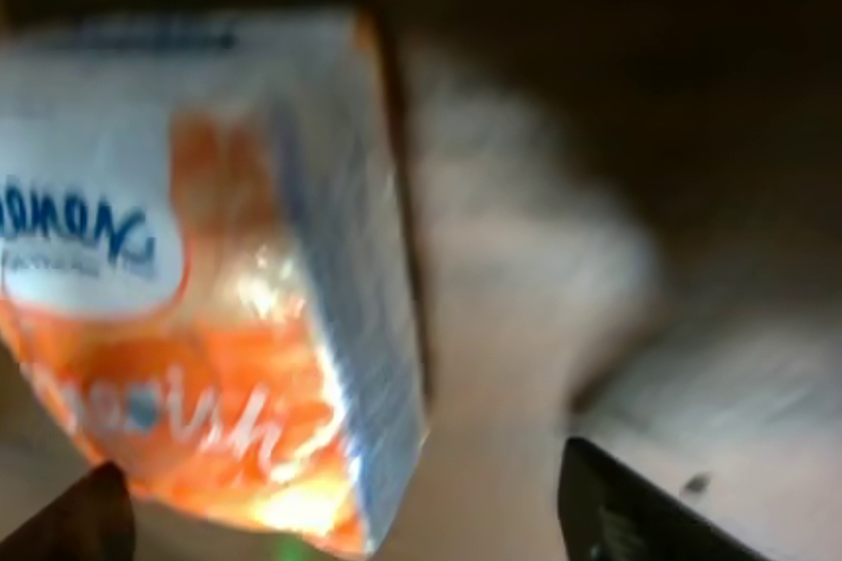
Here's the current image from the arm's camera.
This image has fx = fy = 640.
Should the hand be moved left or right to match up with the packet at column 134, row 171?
left
